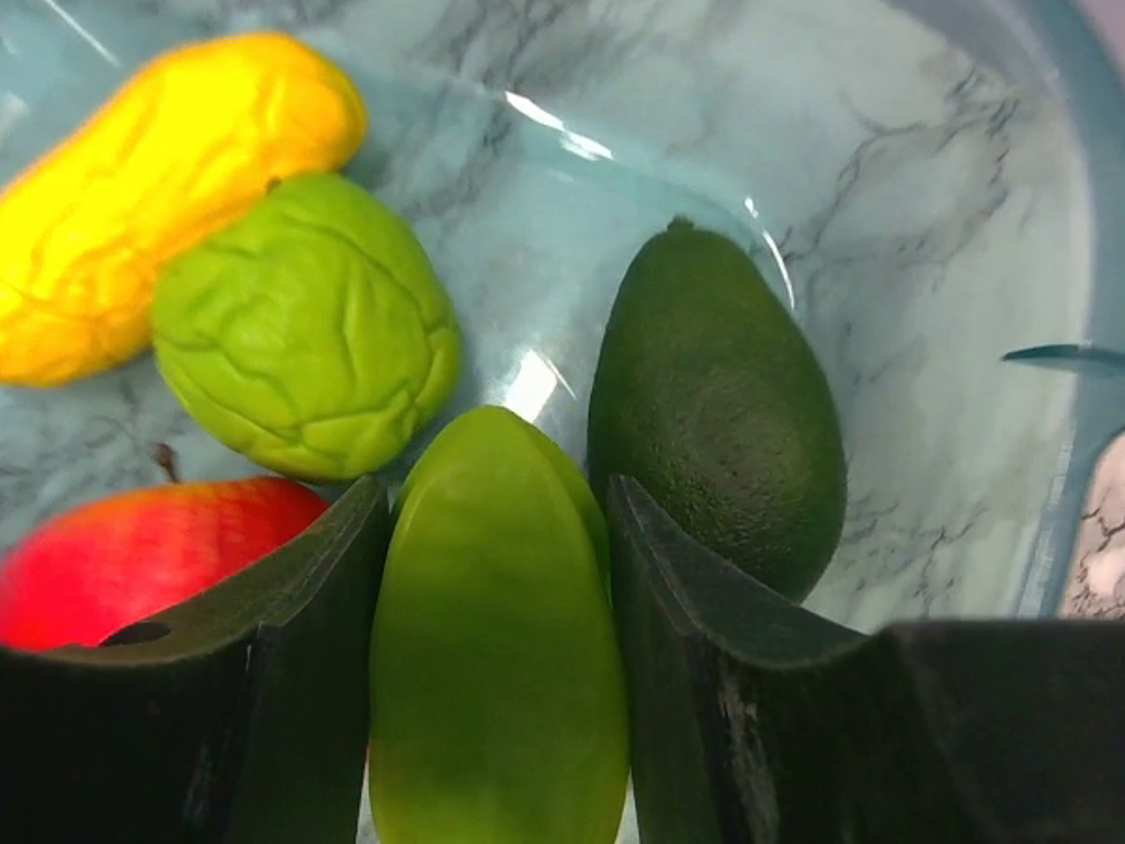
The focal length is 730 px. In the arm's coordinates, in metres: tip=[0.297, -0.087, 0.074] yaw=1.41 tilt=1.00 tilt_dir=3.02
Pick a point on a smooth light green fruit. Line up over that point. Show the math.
Smooth light green fruit: pixel (492, 639)
Where the gripper would land: (504, 497)
Offset right in the picture ≈ 0.002 m
Offset up in the picture ≈ -0.022 m
Picture right, in the arm's axes = (cos(yaw), sin(yaw)) = (cos(1.41), sin(1.41)) = (0.160, 0.987)
Picture up, in the arm's axes = (-sin(yaw), cos(yaw)) = (-0.987, 0.160)
Move = offset right * picture right + offset up * picture up = 0.002 * (0.160, 0.987) + (-0.022) * (-0.987, 0.160) = (0.022, -0.002) m
New position = tip + move = (0.297, -0.087) + (0.022, -0.002) = (0.319, -0.089) m
Length of the move = sqrt(0.022^2 + (-0.002)^2) = 0.022 m
Lined up to begin with (within 0.02 m)? 0.022 >= 0.02, so no
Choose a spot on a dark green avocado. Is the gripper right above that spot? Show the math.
Dark green avocado: pixel (716, 397)
Where the gripper would land: (504, 497)
Offset right in the picture ≈ 0.045 m
Offset up in the picture ≈ 0.022 m
Picture right, in the arm's axes = (cos(yaw), sin(yaw)) = (cos(1.41), sin(1.41)) = (0.160, 0.987)
Picture up, in the arm's axes = (-sin(yaw), cos(yaw)) = (-0.987, 0.160)
Move = offset right * picture right + offset up * picture up = 0.045 * (0.160, 0.987) + 0.022 * (-0.987, 0.160) = (-0.015, 0.048) m
New position = tip + move = (0.297, -0.087) + (-0.015, 0.048) = (0.282, -0.039) m
Length of the move = sqrt((-0.015)^2 + 0.048^2) = 0.050 m
Lined up (within 0.02 m)? 0.050 >= 0.02, so no
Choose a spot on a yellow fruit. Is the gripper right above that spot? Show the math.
Yellow fruit: pixel (138, 192)
Where the gripper would land: (504, 497)
Offset right in the picture ≈ -0.086 m
Offset up in the picture ≈ 0.071 m
Picture right, in the arm's axes = (cos(yaw), sin(yaw)) = (cos(1.41), sin(1.41)) = (0.160, 0.987)
Picture up, in the arm's axes = (-sin(yaw), cos(yaw)) = (-0.987, 0.160)
Move = offset right * picture right + offset up * picture up = -0.086 * (0.160, 0.987) + 0.071 * (-0.987, 0.160) = (-0.084, -0.074) m
New position = tip + move = (0.297, -0.087) + (-0.084, -0.074) = (0.213, -0.161) m
Length of the move = sqrt((-0.084)^2 + (-0.074)^2) = 0.112 m
Lined up (within 0.02 m)? 0.112 >= 0.02, so no
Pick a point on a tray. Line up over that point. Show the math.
Tray: pixel (976, 230)
Where the gripper would land: (504, 497)
Offset right in the picture ≈ 0.132 m
Offset up in the picture ≈ 0.076 m
Picture right, in the arm's axes = (cos(yaw), sin(yaw)) = (cos(1.41), sin(1.41)) = (0.160, 0.987)
Picture up, in the arm's axes = (-sin(yaw), cos(yaw)) = (-0.987, 0.160)
Move = offset right * picture right + offset up * picture up = 0.132 * (0.160, 0.987) + 0.076 * (-0.987, 0.160) = (-0.054, 0.142) m
New position = tip + move = (0.297, -0.087) + (-0.054, 0.142) = (0.243, 0.055) m
Length of the move = sqrt((-0.054)^2 + 0.142^2) = 0.152 m
Lined up to begin with (within 0.02 m)? 0.152 >= 0.02, so no
